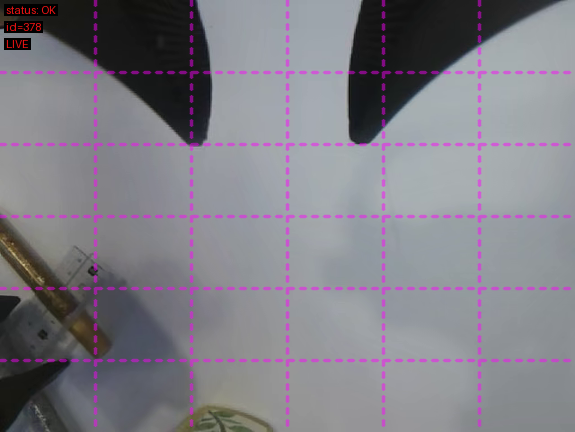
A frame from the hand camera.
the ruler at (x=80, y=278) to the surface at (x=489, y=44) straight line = 282mm
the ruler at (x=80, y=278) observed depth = 273mm
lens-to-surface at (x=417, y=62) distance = 79mm
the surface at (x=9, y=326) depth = 273mm
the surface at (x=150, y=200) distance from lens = 273mm
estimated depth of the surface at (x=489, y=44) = 262mm
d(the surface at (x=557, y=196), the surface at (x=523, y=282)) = 53mm
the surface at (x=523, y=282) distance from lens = 254mm
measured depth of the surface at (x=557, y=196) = 255mm
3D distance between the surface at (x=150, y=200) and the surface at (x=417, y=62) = 222mm
